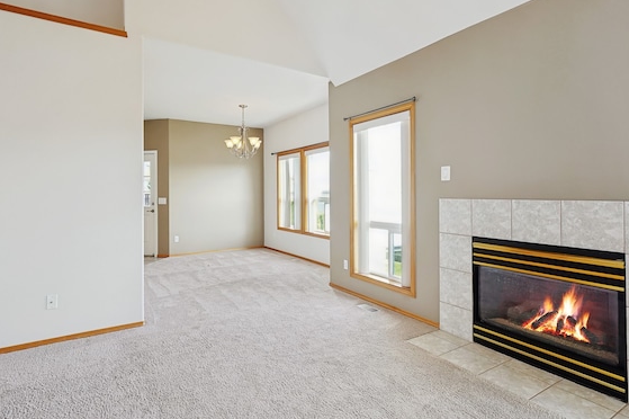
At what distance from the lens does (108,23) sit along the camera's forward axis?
349cm

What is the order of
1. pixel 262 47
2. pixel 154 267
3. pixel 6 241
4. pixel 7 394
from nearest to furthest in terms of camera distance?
1. pixel 7 394
2. pixel 6 241
3. pixel 262 47
4. pixel 154 267

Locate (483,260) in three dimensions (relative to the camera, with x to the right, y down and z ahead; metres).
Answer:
(1.36, 0.41, 2.82)

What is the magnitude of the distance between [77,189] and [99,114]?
0.70 m

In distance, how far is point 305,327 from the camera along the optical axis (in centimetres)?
321

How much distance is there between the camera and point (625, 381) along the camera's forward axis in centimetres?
210

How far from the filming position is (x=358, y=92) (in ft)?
13.0

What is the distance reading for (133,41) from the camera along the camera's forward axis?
3.11 meters

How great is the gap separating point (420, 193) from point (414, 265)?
2.34 feet

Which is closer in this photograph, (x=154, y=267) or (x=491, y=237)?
(x=491, y=237)

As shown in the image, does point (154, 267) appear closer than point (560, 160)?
No

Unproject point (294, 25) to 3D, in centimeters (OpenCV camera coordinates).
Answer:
(-24, -216, 394)

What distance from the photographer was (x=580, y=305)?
2.36 metres

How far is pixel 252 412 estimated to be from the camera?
77.2 inches

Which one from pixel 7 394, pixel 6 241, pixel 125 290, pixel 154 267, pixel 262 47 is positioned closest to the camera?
pixel 7 394

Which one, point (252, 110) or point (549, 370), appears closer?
point (549, 370)

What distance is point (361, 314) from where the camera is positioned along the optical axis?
139 inches

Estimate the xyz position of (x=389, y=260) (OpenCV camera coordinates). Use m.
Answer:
(0.86, 0.58, 3.97)

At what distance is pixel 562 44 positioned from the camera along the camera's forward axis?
7.58ft

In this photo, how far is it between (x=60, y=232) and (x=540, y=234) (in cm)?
378

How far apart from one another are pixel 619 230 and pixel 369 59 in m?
2.64

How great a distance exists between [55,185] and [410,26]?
11.2 ft

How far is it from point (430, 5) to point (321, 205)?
13.1ft
